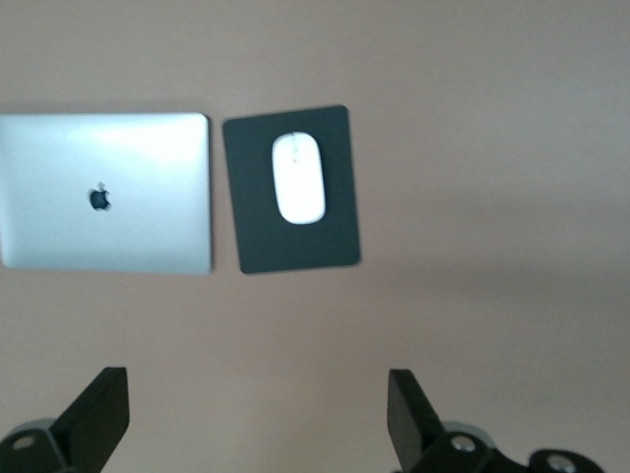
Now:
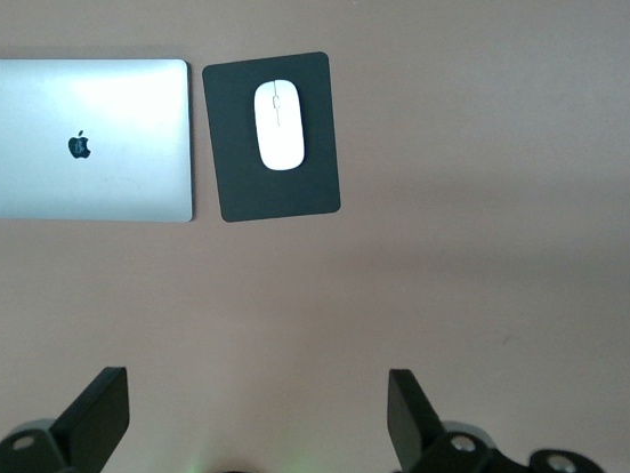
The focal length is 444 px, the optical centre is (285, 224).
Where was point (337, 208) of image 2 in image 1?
[357, 261]
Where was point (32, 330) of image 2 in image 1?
[48, 381]
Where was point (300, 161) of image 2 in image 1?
[320, 214]
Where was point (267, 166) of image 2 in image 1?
[286, 219]
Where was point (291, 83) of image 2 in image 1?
[310, 136]
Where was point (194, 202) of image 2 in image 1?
[213, 255]
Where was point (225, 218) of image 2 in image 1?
[243, 271]
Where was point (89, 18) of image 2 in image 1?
[112, 75]
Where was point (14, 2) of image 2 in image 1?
[41, 61]
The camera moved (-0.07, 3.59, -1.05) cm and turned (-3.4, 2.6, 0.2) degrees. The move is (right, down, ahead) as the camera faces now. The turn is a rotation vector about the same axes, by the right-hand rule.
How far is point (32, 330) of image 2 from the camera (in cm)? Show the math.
In image 1: (48, 381)
Lens distortion: small
With the camera's turn undone = (48, 381) rotated by (3.4, -2.6, -0.2) degrees = (27, 356)
Parallax in y = 356 - 330 = 26 px
Pixels from centre = 356 - 224 = 132 px
Depth = (focal length * move down - pixels from centre * move ahead) / parallax = (444 * 3.59 - 132 * (-1.05)) / 26 = (1593.96 - (-138.6)) / 26 = 1732.56 / 26 = 66.6 cm
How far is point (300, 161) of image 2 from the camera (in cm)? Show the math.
In image 1: (320, 214)
Lens distortion: small
With the camera's turn undone = (320, 214) rotated by (3.4, -2.6, -0.2) degrees = (300, 188)
Parallax in y = 188 - 161 = 27 px
Pixels from centre = 188 - 224 = -36 px
Depth = (focal length * move down - pixels from centre * move ahead) / parallax = (444 * 3.59 - (-36) * (-1.05)) / 27 = (1593.96 - 37.8) / 27 = 1556.16 / 27 = 57.6 cm
